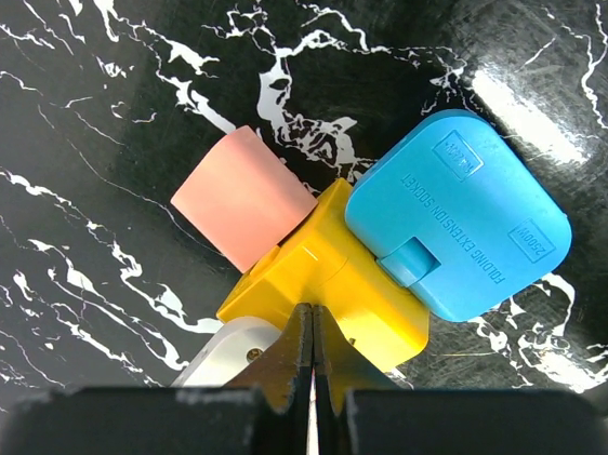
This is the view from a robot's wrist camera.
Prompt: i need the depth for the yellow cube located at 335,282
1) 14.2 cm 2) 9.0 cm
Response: 1) 14.2 cm

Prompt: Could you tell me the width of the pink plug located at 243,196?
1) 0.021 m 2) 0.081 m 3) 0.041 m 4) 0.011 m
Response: 3) 0.041 m

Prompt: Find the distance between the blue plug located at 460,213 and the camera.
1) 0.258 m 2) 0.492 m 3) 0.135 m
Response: 3) 0.135 m

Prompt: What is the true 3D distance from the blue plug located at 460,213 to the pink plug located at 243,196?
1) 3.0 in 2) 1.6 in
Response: 1) 3.0 in

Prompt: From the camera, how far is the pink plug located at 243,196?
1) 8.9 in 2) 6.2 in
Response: 2) 6.2 in

